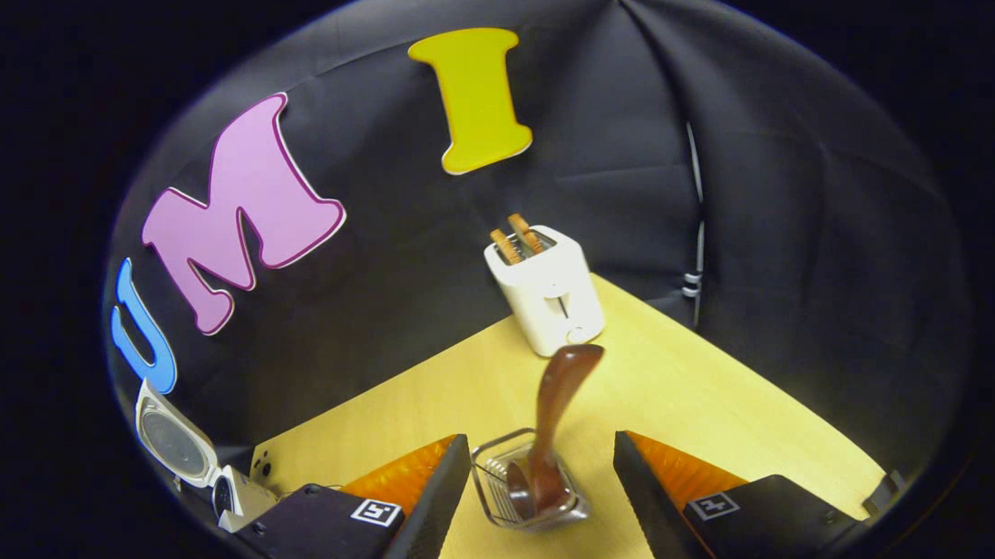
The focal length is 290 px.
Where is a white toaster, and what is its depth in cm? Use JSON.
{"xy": [551, 291], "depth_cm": 36.7}
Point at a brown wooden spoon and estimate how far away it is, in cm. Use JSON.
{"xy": [557, 399], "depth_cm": 16.4}
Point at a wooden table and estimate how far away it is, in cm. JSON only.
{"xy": [718, 408], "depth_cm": 27.1}
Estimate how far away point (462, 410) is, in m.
0.414
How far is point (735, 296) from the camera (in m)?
0.490
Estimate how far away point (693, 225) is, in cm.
50.4
